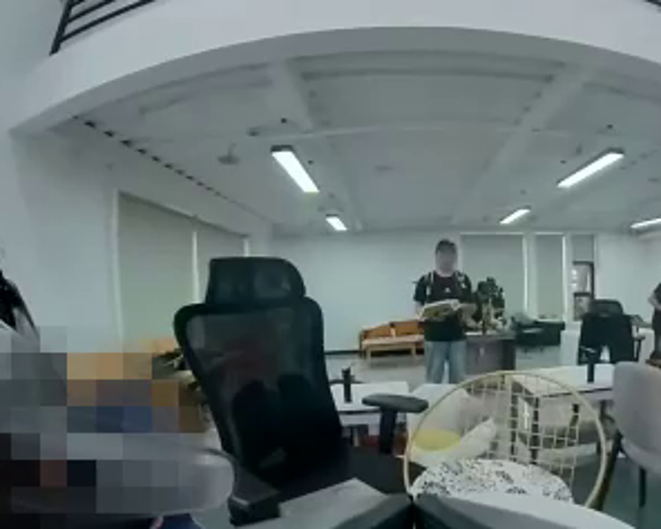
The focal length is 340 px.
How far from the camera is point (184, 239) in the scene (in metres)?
4.677

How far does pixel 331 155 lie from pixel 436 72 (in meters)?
1.646

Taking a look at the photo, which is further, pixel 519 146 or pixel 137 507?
pixel 519 146

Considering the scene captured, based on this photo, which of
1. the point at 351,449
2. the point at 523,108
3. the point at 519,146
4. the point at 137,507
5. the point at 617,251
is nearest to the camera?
the point at 137,507

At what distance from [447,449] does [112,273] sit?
11.034 ft

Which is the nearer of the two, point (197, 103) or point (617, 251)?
point (197, 103)

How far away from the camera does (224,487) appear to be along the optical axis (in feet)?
0.452

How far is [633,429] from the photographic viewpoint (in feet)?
2.162

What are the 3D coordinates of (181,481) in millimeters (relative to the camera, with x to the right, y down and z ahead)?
(-68, 88, 126)

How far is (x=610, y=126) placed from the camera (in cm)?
258.3

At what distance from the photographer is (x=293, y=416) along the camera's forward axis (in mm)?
1064

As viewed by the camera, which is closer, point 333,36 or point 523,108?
point 333,36

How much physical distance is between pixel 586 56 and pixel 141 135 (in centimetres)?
360.7

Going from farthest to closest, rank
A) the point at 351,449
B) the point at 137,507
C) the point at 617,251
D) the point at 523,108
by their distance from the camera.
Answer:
the point at 617,251, the point at 523,108, the point at 351,449, the point at 137,507

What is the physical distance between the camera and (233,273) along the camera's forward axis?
3.710 ft

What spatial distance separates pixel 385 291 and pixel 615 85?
13.323 ft

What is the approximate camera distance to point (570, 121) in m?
2.682

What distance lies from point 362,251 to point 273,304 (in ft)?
14.349

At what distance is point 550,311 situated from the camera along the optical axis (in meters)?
4.529

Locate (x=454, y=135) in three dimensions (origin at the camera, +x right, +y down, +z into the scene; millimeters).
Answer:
(1209, -1379, 3304)

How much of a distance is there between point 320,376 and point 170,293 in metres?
3.724

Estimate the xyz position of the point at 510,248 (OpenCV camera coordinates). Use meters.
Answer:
(2.756, -0.329, 4.796)

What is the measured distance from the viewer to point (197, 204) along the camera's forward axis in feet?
15.622
